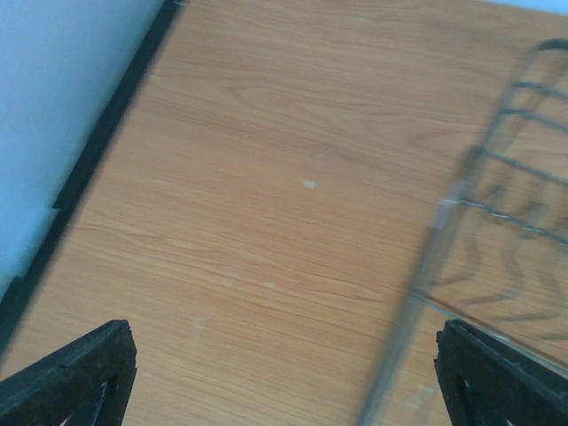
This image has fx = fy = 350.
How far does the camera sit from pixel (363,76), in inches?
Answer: 15.4 inches
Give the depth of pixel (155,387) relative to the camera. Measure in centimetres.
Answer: 30.7 centimetres
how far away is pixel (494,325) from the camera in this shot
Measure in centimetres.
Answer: 30.3 centimetres
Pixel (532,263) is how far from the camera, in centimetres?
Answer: 31.6 centimetres
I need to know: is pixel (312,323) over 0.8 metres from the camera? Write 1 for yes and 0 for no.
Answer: 0
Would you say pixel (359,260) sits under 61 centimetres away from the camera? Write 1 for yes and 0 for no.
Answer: 1
